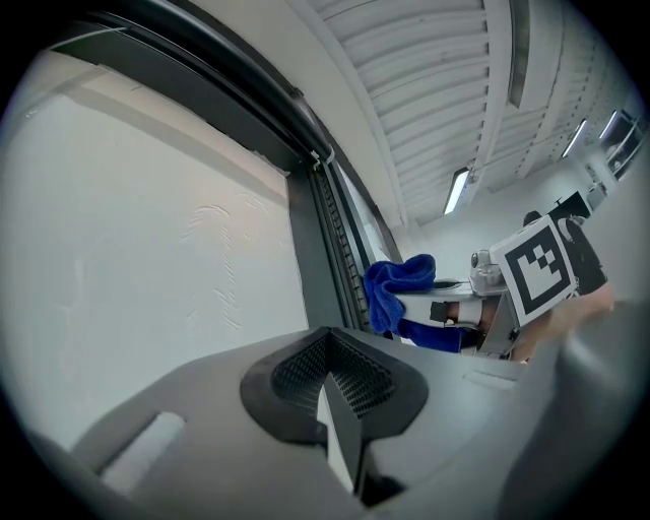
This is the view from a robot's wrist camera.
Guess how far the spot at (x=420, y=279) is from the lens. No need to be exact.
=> 15 cm
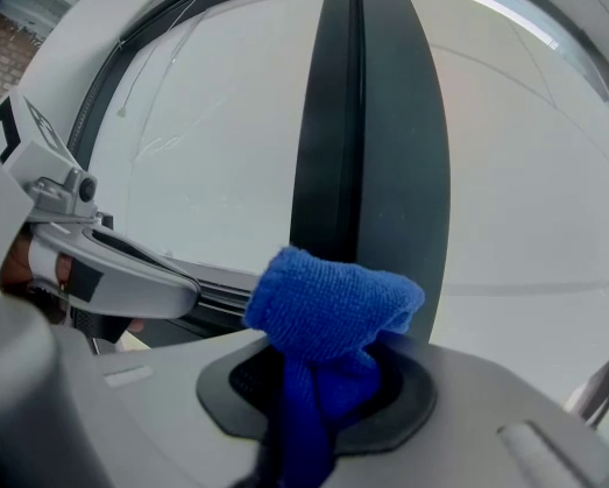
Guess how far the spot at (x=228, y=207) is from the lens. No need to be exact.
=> 23 cm
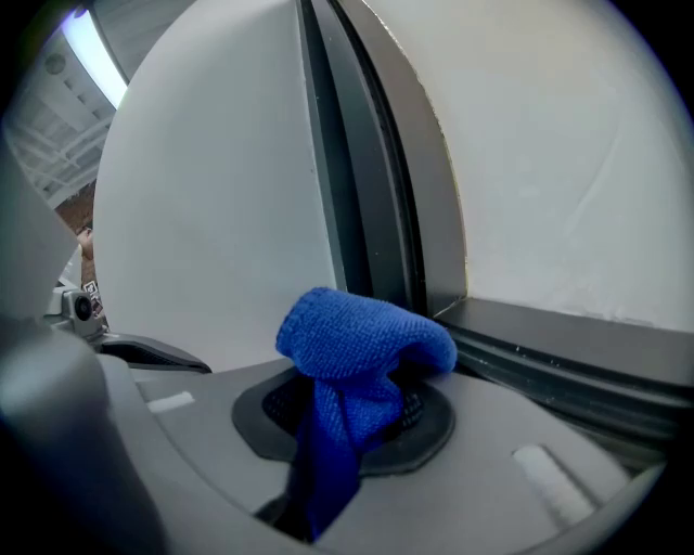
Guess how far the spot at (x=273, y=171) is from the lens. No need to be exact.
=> 15 cm
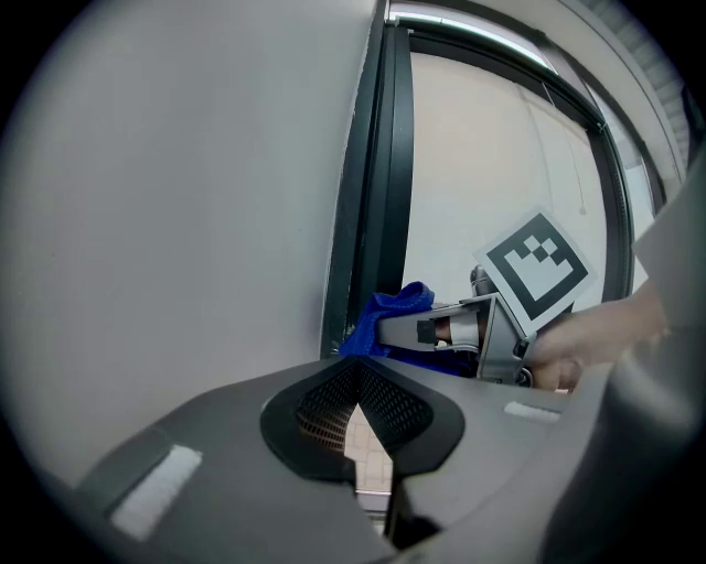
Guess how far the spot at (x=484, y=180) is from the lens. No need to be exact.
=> 26 cm
